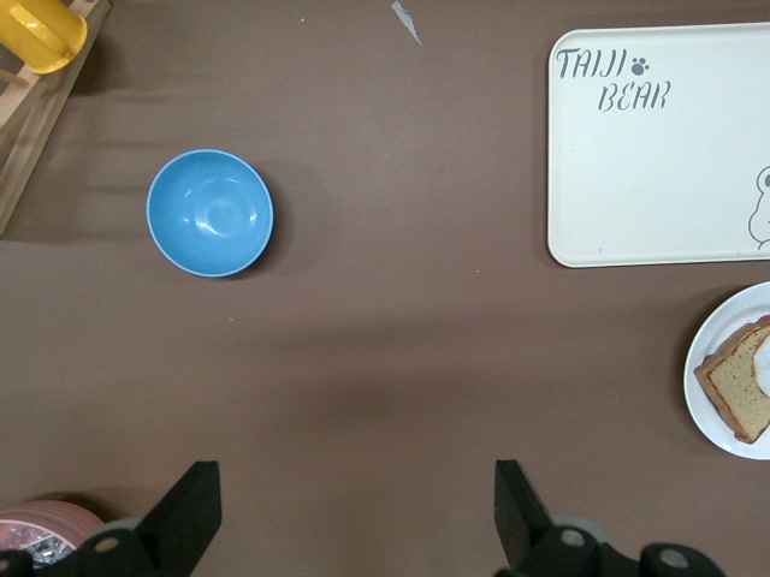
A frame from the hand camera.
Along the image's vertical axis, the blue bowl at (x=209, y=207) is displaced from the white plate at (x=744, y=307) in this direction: up.
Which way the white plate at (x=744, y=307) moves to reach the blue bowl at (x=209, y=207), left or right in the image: left.
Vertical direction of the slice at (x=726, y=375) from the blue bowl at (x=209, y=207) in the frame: down
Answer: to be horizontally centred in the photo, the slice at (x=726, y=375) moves left.
